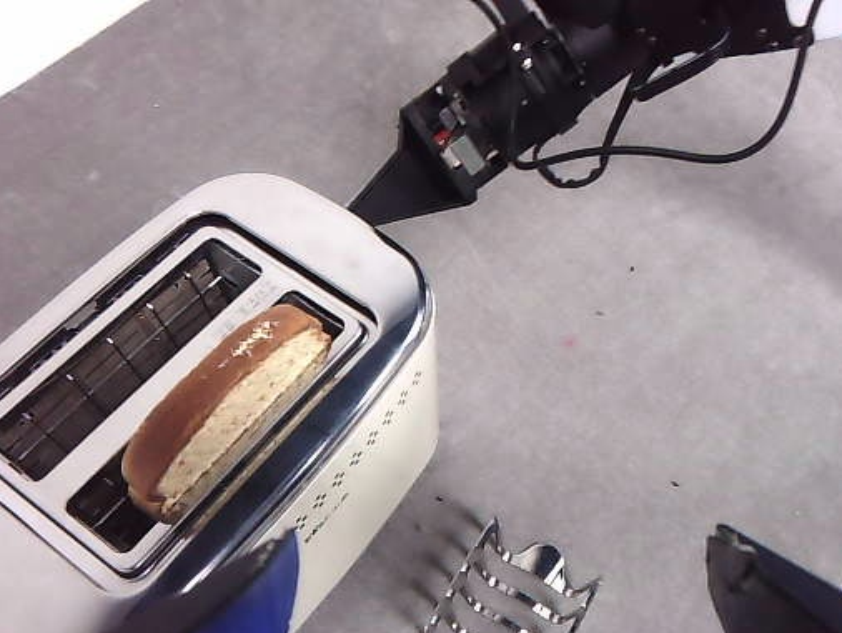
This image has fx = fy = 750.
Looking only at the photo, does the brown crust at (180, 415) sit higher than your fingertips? yes
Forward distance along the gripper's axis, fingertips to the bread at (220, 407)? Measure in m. 0.166
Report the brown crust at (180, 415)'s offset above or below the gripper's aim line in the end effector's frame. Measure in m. 0.036 down
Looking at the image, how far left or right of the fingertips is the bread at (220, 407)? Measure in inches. 4.5 to the left
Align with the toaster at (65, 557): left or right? left
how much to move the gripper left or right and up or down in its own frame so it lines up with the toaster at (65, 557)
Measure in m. 0.179 to the left and 0.097 down
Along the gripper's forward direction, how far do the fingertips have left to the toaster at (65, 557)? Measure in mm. 153
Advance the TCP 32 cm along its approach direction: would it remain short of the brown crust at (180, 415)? no
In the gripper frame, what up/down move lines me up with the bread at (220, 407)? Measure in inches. 1.4 down
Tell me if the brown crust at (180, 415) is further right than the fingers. no
